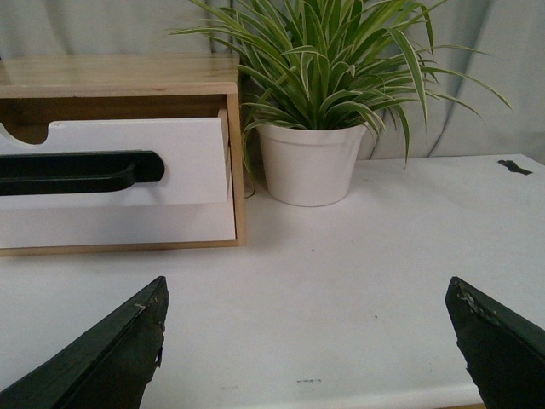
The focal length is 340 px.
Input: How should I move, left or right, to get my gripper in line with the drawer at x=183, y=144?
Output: For the drawer at x=183, y=144, it's left.
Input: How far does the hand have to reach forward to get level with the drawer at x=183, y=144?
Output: Approx. 20.0 cm.
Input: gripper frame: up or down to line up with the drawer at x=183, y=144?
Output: Move down.
